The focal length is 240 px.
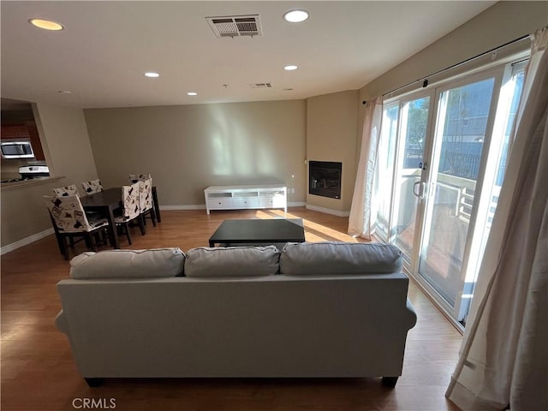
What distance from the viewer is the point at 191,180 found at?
5574 mm

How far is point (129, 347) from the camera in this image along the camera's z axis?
1.44 meters

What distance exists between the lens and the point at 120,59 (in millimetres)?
2252

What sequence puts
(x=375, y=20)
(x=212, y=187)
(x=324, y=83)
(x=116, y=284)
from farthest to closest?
(x=212, y=187) → (x=324, y=83) → (x=375, y=20) → (x=116, y=284)

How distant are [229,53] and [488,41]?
6.51 feet

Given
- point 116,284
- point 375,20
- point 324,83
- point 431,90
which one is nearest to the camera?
point 116,284

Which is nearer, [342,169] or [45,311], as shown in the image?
[45,311]

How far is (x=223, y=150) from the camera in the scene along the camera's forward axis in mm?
5398

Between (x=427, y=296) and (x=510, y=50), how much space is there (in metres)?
2.08

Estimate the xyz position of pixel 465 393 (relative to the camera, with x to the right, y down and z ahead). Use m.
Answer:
(1.12, 1.10, 1.38)

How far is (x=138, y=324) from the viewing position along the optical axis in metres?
1.38

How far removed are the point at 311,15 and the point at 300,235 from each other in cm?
193

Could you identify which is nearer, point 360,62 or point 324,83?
point 360,62

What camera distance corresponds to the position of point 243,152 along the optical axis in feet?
17.7

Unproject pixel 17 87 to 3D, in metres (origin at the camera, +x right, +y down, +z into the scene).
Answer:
(-3.34, -1.53, 3.09)

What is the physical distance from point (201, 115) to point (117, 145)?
6.77ft

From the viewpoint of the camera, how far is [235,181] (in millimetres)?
5609

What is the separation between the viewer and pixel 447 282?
89.0 inches

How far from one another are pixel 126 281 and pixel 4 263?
364cm

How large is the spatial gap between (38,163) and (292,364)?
738 centimetres

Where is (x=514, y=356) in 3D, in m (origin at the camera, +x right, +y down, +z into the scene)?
(1.21, 0.76, 1.19)

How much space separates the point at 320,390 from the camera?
1489 mm

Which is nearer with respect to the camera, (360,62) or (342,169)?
(360,62)
